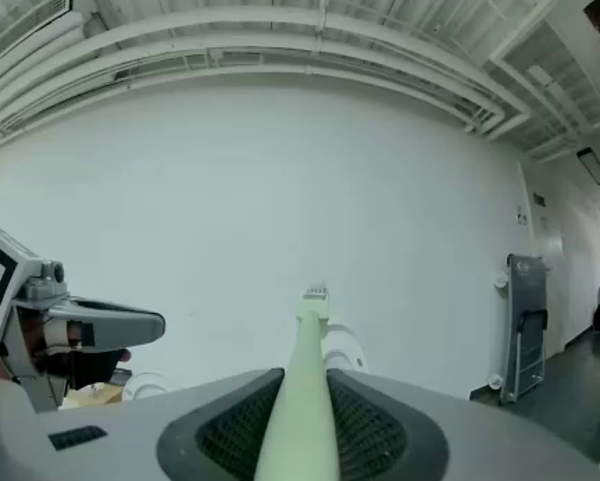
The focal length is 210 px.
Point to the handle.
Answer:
(295, 446)

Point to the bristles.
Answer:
(313,294)

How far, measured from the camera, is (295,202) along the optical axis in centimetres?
116.7

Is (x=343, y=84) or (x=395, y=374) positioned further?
(x=343, y=84)

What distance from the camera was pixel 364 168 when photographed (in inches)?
50.09

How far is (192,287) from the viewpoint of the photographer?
100.3 cm

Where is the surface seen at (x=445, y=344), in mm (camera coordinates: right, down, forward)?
(971, 663, 1113)

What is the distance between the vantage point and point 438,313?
114.7 centimetres

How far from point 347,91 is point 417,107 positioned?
610 millimetres

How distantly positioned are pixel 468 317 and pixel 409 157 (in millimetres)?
1208

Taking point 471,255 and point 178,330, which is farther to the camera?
point 471,255

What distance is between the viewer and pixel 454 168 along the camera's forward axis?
1.40 m

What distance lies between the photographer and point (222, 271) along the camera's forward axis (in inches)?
40.93

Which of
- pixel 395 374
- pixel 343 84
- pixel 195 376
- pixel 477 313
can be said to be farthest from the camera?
pixel 343 84

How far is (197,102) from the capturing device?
1254 millimetres

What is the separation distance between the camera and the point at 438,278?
1.19m

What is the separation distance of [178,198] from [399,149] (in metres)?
1.45

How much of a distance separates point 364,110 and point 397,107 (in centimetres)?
32.3

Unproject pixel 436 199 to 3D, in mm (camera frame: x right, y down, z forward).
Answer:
(944, -306, 1309)
